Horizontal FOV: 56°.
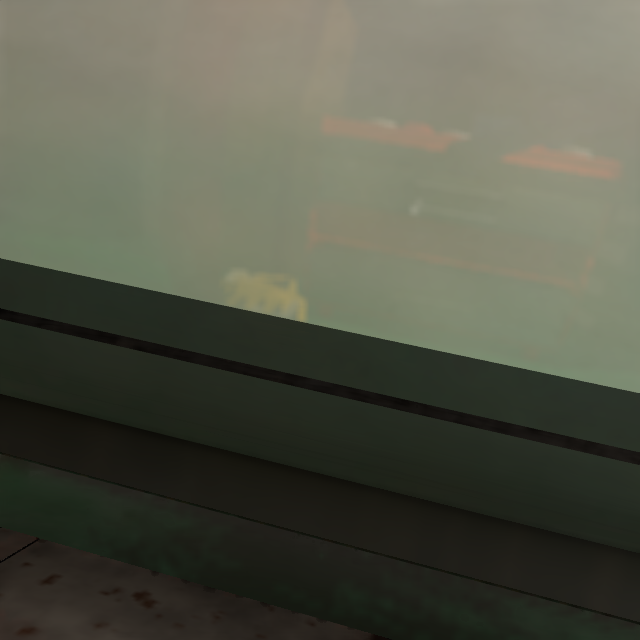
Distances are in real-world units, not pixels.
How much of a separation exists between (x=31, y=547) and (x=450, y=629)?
102.0cm

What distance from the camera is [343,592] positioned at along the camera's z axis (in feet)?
4.927

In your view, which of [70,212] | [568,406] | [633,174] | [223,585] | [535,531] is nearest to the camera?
[633,174]

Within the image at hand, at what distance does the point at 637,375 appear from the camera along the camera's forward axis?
34.4 cm

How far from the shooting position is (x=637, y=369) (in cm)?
34.4

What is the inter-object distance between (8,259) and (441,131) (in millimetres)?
296

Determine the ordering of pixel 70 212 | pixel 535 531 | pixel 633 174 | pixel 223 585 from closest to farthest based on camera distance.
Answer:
pixel 633 174, pixel 70 212, pixel 535 531, pixel 223 585

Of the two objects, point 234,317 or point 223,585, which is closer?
point 234,317

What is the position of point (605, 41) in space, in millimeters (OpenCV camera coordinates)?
(154, -151, 325)

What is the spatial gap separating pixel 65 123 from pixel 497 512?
38.9cm

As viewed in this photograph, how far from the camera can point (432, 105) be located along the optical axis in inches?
13.46

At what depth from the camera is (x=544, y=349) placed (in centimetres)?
35.1

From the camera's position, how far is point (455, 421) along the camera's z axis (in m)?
0.565

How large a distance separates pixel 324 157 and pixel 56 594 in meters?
0.651

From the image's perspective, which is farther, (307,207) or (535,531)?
(535,531)

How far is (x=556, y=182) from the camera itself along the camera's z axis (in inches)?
13.18

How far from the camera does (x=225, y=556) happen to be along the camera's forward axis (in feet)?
5.138

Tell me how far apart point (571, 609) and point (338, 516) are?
5.063ft

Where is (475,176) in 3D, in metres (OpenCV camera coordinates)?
(0.089, -0.082, 0.342)

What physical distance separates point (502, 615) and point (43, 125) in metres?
1.601

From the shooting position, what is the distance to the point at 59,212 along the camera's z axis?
0.393 meters

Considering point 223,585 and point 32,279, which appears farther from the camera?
point 223,585

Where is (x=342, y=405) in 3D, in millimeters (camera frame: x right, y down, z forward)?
(15, 55, 389)
